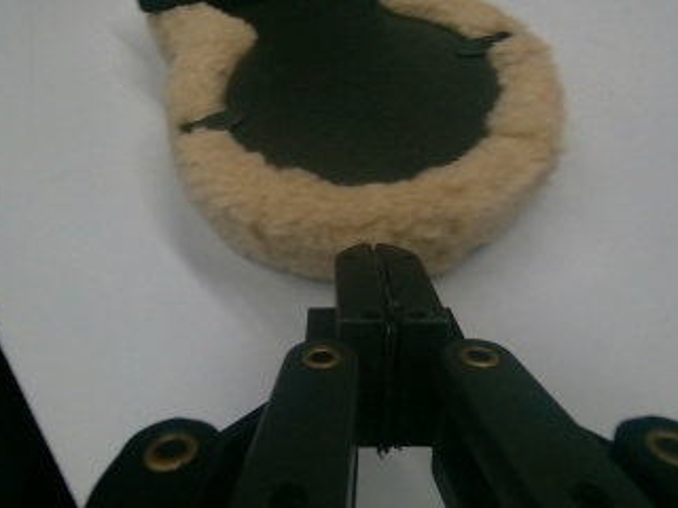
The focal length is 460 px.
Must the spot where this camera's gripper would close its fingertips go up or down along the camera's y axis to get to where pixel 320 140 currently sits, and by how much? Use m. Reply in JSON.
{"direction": "up", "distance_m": 0.039}

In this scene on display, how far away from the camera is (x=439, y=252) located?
0.12m

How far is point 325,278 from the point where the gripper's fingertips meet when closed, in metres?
0.02

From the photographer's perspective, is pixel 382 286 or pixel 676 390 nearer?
pixel 382 286

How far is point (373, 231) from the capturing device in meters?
0.11

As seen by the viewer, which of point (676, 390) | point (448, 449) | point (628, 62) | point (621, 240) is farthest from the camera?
point (628, 62)

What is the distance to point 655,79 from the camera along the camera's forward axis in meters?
0.19

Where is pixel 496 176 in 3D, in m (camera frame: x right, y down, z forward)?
(0.045, -0.022, 0.131)

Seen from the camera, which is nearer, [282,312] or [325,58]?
[282,312]

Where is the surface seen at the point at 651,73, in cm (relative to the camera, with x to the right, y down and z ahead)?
(13.1, -7.6, 19.3)

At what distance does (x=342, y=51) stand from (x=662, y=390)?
143 millimetres

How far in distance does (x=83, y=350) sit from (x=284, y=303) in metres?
0.06

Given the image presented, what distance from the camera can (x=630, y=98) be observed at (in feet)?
0.61

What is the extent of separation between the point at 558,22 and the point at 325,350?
21.7 centimetres

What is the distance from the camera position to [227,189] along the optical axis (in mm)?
117

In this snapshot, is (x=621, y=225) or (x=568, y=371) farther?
(x=621, y=225)

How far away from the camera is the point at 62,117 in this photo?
18.6cm

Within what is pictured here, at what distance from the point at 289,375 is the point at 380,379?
18mm

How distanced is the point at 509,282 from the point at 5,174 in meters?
0.18

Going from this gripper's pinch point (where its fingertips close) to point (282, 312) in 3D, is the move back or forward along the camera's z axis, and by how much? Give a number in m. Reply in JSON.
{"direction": "forward", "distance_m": 0.023}

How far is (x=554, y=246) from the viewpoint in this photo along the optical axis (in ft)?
0.48

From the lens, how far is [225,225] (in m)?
0.12

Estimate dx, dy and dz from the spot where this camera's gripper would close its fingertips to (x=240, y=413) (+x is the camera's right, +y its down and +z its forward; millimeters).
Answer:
(-33, 35, 6)

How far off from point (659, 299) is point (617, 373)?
30mm

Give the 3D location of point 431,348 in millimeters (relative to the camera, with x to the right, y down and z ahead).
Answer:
(15, 15, 75)

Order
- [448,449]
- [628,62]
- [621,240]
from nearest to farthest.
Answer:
[448,449], [621,240], [628,62]

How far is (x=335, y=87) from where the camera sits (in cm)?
15.2
